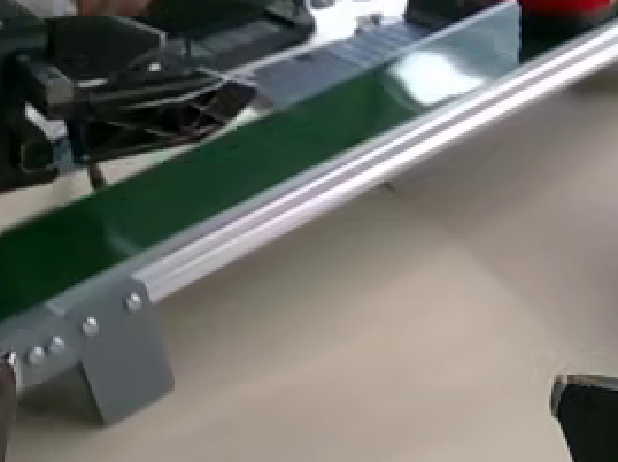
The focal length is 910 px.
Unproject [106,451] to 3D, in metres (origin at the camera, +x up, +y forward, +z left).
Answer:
(-0.099, 0.394, 0.091)

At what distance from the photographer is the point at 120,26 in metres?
0.369

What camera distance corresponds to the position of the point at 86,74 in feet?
1.156

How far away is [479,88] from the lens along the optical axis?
508 mm

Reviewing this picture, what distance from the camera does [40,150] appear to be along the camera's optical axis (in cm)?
35.1

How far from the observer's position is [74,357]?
14.74 inches

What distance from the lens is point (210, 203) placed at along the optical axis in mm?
428

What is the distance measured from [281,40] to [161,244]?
2.100 feet

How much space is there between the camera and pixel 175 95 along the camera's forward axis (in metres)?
0.367

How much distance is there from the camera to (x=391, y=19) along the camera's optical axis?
962 millimetres

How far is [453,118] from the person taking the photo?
19.78 inches

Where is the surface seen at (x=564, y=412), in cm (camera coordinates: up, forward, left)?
(-2.1, 10.5, -2.9)

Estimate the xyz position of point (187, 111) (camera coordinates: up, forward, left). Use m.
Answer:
(0.047, 0.372, 0.049)

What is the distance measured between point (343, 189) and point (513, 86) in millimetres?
121
